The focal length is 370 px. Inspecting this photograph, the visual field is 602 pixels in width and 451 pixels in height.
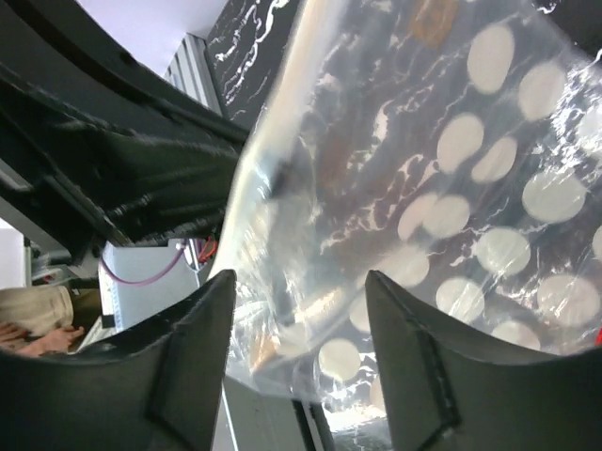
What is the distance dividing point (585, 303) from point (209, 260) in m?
0.408

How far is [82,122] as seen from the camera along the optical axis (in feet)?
0.399

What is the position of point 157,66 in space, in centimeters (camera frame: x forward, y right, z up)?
(62.1, -25.0, 27.8)

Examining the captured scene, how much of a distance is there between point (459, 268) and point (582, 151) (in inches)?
3.94

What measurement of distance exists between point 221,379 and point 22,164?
0.095 m

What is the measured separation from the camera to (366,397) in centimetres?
30.9

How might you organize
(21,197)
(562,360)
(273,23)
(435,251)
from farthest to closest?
(273,23), (435,251), (21,197), (562,360)

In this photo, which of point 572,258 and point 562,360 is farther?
point 572,258

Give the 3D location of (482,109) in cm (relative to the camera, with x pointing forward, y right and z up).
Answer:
(24.9, 12.1, 8.2)

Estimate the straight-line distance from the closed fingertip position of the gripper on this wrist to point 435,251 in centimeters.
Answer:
15.5

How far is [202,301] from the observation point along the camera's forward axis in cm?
10.5

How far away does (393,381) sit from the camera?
0.104 m

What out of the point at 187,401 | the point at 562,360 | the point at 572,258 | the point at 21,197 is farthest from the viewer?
the point at 572,258

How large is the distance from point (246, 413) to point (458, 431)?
41.0 cm

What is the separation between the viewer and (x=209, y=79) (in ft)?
1.743

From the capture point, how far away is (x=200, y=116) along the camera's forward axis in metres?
0.146

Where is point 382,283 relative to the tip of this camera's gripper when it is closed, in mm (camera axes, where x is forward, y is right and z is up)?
(-26, 28, 1)

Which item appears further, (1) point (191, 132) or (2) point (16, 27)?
(1) point (191, 132)

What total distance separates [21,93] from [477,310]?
26.2cm

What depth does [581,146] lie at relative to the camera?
20.8cm

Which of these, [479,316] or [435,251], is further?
[435,251]

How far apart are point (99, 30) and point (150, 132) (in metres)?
0.042

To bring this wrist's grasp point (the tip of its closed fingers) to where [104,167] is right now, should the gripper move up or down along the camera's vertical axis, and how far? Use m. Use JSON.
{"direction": "up", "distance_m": 0.044}

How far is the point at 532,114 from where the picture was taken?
0.742ft

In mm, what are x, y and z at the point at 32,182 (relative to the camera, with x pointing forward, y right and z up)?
(121, -91, 16)

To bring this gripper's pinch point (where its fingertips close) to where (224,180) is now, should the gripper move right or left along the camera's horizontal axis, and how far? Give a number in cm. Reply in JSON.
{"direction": "left", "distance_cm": 3.2}

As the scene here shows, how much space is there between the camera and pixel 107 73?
0.129 meters
